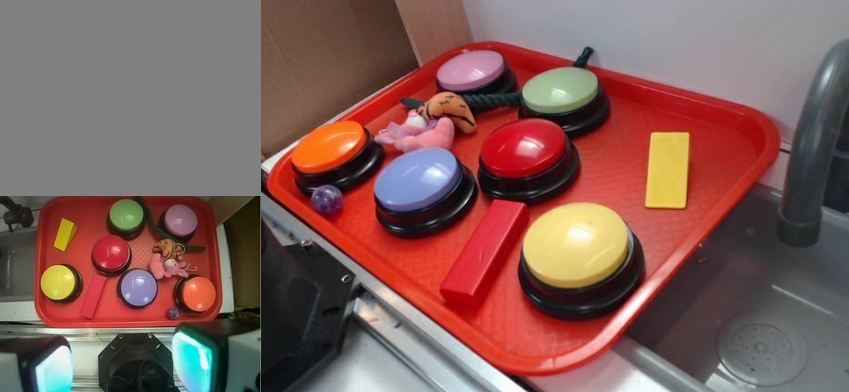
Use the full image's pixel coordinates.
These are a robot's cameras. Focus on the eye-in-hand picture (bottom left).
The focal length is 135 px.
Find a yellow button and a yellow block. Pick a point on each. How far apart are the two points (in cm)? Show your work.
Yellow button: at (59, 282), depth: about 26.5 cm
Yellow block: at (65, 235), depth: about 28.9 cm
Difference across the image: about 10.8 cm
Depth difference = 28.9 - 26.5 = 2.4 cm
Straight-line distance = sqrt(difference across the image^2 + depth difference^2) = sqrt(10.8^2 + 2.4^2) = 11.1 cm
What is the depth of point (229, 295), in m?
0.310
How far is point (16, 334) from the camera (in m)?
0.292
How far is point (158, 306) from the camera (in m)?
0.295
